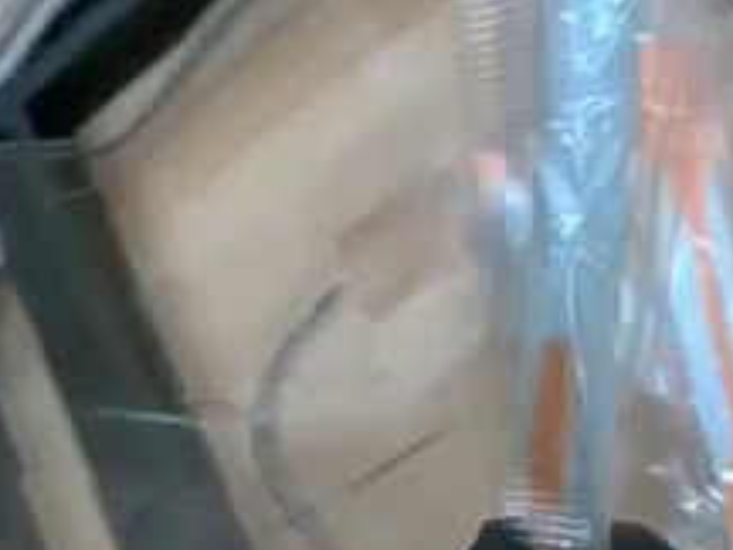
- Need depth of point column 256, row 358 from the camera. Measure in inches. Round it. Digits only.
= 10
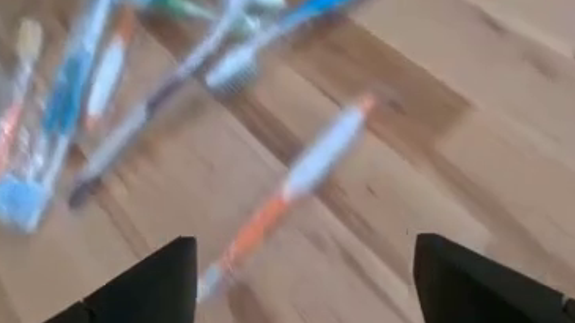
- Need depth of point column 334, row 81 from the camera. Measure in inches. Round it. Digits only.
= 11
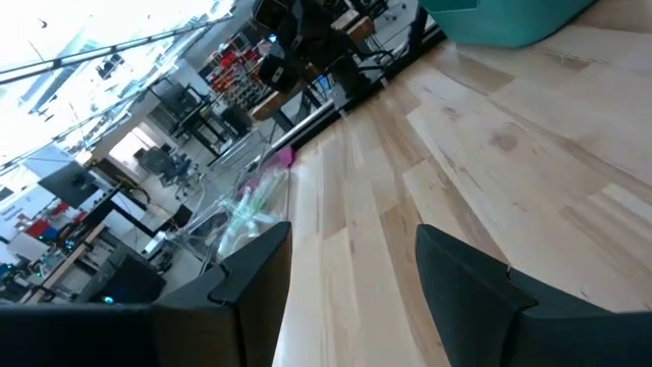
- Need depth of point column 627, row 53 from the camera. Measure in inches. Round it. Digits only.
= 11
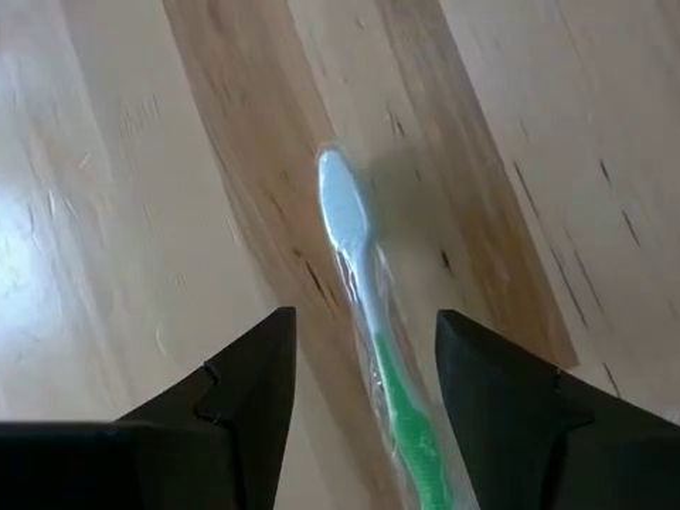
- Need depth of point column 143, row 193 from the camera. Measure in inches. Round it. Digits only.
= 7
